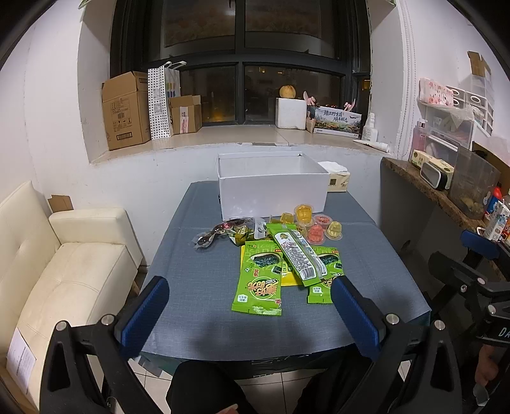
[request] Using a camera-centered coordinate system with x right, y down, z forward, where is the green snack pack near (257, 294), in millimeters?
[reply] (10, 119, 303)
